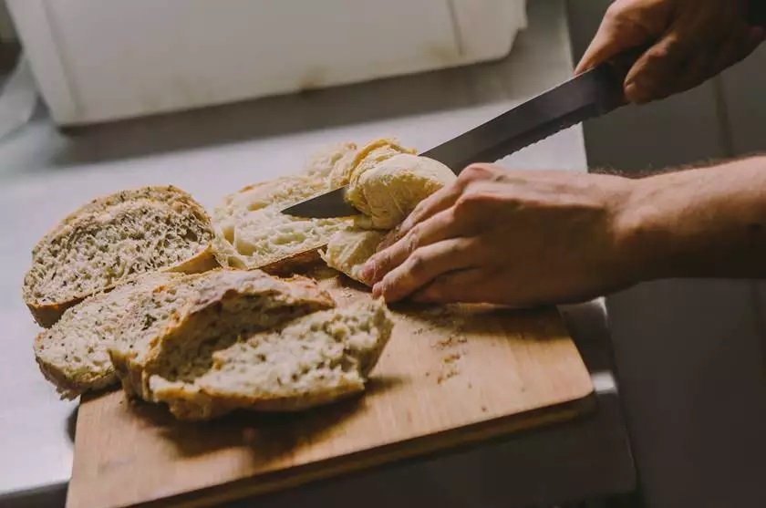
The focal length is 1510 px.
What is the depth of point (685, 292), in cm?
101.6
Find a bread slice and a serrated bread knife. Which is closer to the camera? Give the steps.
Bread slice: pixel (284, 365), depth ≈ 73.5 cm
Serrated bread knife: pixel (503, 131), depth ≈ 86.5 cm
Depths: 73.5 < 86.5
Answer: bread slice
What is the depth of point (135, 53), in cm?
109.6
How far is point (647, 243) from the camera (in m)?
0.735
